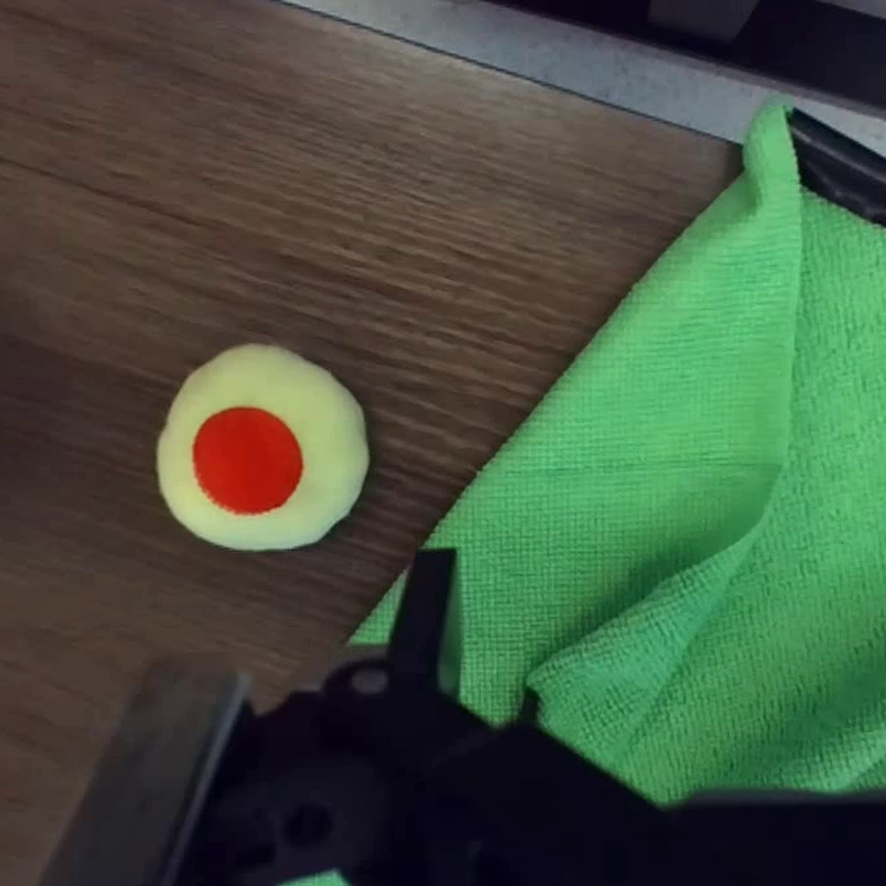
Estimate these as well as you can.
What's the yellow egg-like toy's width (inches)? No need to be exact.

~2 inches

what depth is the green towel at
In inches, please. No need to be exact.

~11 inches

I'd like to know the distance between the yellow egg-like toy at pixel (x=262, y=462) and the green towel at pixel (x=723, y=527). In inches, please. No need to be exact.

~5 inches

